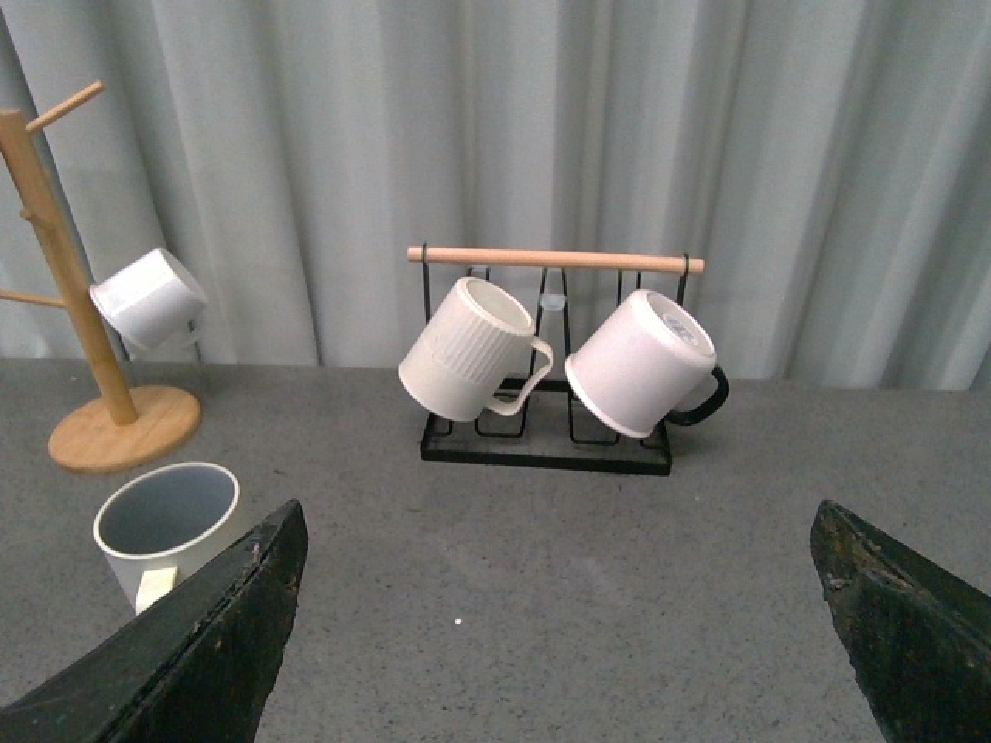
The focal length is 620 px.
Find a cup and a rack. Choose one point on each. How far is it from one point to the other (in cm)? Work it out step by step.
Cup: pixel (456, 367), depth ≈ 48.8 cm
Rack: pixel (528, 440), depth ≈ 58.5 cm
Gap across the image ≈ 9.2 cm
Depth gap = 58.5 - 48.8 = 9.7 cm
Straight-line distance = √(gap across the image² + depth gap²) = √(9.2² + 9.7²) = 13.4 cm
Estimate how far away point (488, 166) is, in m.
0.610
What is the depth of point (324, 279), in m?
0.673
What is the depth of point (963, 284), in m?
0.632
